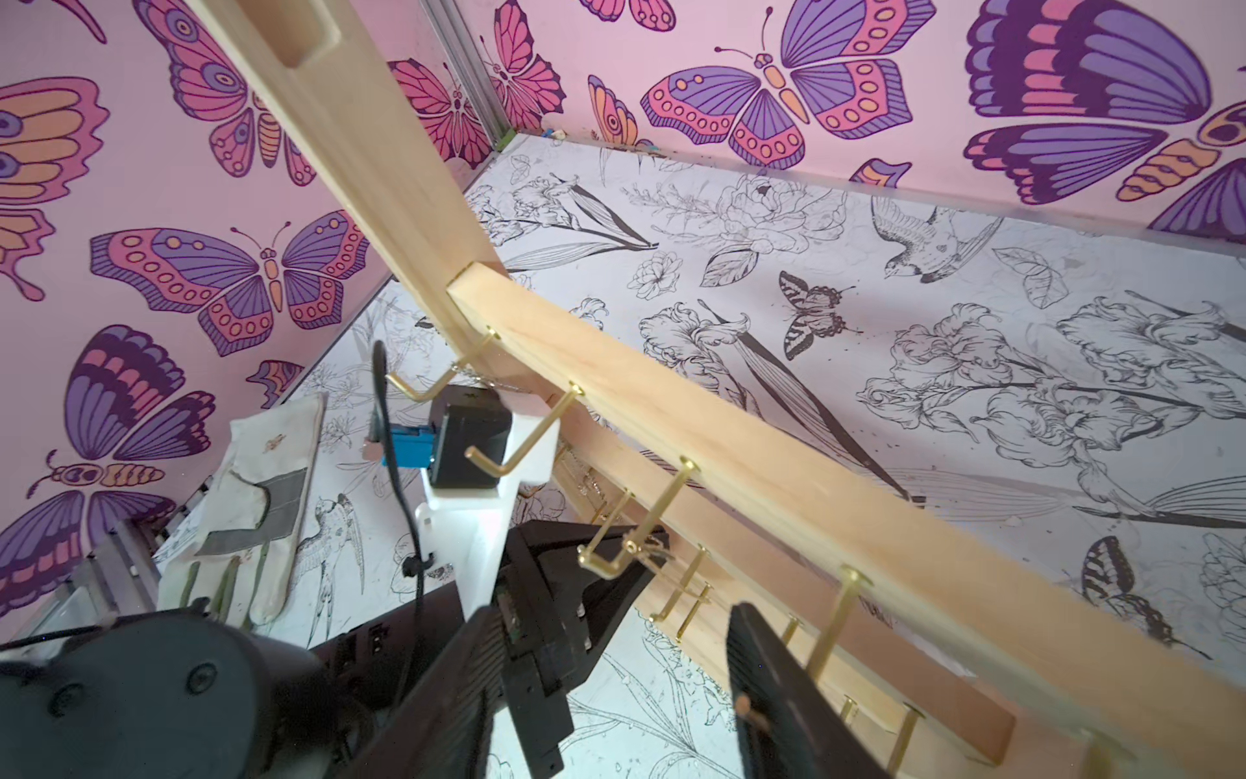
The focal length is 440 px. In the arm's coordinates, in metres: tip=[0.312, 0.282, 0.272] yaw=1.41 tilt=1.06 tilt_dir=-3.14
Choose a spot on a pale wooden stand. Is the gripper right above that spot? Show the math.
Pale wooden stand: pixel (1100, 702)
Spot straight below the gripper: (717, 669)
Offset right in the picture ~ 0.086 m
Offset up in the picture ~ -0.010 m
Picture right, in the arm's axes = (cos(yaw), sin(yaw)) = (cos(1.41), sin(1.41)) = (0.160, 0.987)
Picture up, in the arm's axes = (-sin(yaw), cos(yaw)) = (-0.987, 0.160)
Move = offset right * picture right + offset up * picture up = 0.086 * (0.160, 0.987) + (-0.010) * (-0.987, 0.160) = (0.024, 0.083) m
Goal = tip + move = (0.312, 0.282) + (0.024, 0.083) = (0.336, 0.365) m
Length of the move = sqrt(0.024**2 + 0.083**2) = 0.086 m
Lined up (within 0.02 m)? 0.086 >= 0.02, so no
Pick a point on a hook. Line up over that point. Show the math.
Hook: pixel (474, 452)
Spot straight below the gripper: (717, 669)
Offset right in the picture ~ -0.060 m
Offset up in the picture ~ 0.057 m
Picture right, in the arm's axes = (cos(yaw), sin(yaw)) = (cos(1.41), sin(1.41)) = (0.160, 0.987)
Picture up, in the arm's axes = (-sin(yaw), cos(yaw)) = (-0.987, 0.160)
Move = offset right * picture right + offset up * picture up = -0.060 * (0.160, 0.987) + 0.057 * (-0.987, 0.160) = (-0.066, -0.050) m
Goal = tip + move = (0.312, 0.282) + (-0.066, -0.050) = (0.246, 0.232) m
Length of the move = sqrt((-0.066)**2 + (-0.050)**2) = 0.083 m
Lined up before the move (within 0.02 m)? 0.083 >= 0.02, so no
